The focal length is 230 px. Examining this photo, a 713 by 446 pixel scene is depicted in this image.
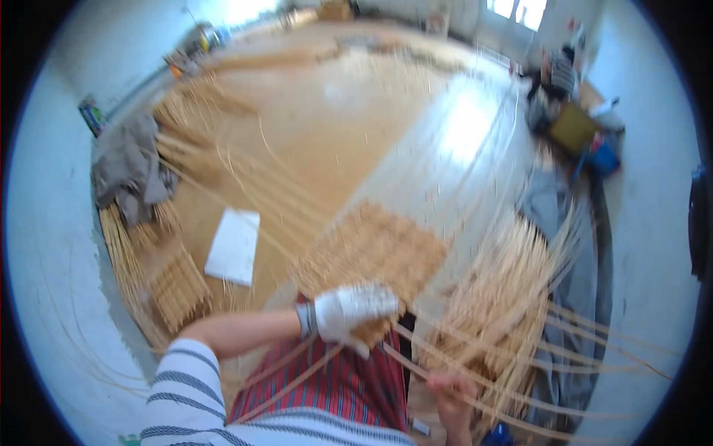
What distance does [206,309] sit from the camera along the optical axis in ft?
2.506

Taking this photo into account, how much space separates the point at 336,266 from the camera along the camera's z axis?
509 mm

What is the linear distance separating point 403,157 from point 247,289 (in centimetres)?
104.2

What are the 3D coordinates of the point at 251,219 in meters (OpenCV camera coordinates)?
(-0.522, -0.017, 1.041)

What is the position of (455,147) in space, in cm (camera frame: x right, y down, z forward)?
(63.6, -48.8, 134.1)

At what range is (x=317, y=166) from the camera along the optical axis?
118.1 centimetres

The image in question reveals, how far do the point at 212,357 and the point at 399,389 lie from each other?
0.358 m

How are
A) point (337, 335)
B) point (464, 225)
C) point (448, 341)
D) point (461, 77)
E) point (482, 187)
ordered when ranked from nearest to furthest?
point (337, 335), point (448, 341), point (464, 225), point (482, 187), point (461, 77)

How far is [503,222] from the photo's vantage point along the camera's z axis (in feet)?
3.486

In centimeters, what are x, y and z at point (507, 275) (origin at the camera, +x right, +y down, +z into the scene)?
(65.6, 22.9, 82.6)

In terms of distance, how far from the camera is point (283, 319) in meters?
0.371

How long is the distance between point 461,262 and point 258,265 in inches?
36.49

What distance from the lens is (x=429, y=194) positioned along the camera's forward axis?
1.121 metres

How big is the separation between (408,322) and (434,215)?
2.383ft

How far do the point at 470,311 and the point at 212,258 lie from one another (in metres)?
1.173

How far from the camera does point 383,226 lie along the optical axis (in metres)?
0.550

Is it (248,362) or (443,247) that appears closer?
(443,247)

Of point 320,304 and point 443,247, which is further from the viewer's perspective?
point 443,247

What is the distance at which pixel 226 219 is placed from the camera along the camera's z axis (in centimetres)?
102.8

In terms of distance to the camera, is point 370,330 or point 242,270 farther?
point 242,270

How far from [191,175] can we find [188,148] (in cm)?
27.0

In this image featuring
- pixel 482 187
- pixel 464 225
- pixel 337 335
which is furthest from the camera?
pixel 482 187

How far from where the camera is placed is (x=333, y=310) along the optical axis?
15.43 inches
